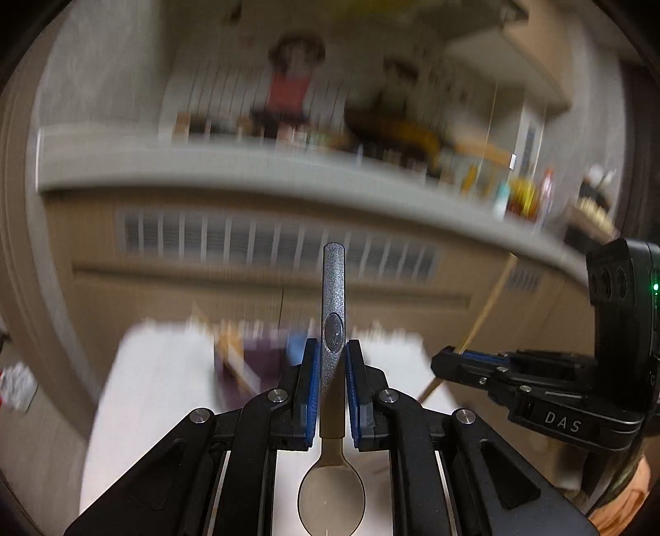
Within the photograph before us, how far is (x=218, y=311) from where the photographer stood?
16.28 inches

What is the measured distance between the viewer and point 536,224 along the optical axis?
74.7cm

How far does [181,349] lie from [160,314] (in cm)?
8.2

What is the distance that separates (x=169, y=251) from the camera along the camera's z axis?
33.9cm

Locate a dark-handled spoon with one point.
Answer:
[333,296]

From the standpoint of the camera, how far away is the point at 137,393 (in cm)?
26.3

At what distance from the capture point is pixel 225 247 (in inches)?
14.20

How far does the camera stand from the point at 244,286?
0.407 metres

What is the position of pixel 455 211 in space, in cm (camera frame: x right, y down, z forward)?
(21.3, -11.6, 38.9)

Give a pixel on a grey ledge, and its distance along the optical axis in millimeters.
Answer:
(247, 173), 297 millimeters

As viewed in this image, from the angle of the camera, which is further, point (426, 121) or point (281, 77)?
point (426, 121)

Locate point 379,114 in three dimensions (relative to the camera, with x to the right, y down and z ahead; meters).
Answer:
(0.111, -0.378, 0.490)

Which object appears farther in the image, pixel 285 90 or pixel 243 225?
pixel 285 90

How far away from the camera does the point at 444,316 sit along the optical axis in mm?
547

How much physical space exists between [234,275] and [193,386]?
0.189 m

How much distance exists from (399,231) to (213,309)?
349 mm

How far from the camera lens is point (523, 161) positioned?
781 mm

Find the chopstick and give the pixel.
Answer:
(486,305)

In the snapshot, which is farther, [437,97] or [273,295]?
[437,97]

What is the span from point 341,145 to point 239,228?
649 mm
